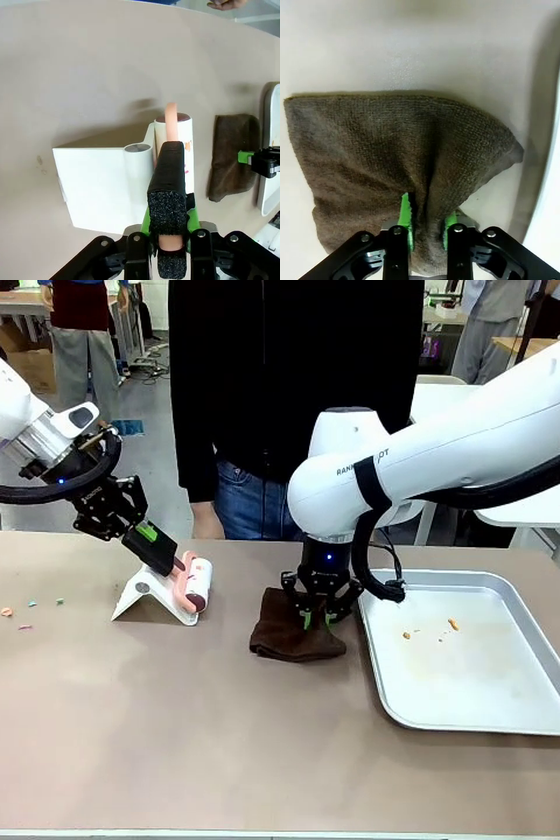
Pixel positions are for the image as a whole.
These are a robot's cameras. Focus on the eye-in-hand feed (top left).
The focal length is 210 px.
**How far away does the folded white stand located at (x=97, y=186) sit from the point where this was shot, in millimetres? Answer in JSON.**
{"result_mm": 210}

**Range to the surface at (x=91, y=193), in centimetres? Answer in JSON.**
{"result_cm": 21.6}

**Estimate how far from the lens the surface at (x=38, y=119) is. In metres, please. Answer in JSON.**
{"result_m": 0.204}

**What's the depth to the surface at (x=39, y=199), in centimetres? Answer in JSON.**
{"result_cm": 21.8}

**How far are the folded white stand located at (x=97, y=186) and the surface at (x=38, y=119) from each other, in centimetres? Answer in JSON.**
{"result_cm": 9.3}

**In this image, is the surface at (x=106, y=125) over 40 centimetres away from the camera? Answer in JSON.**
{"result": false}

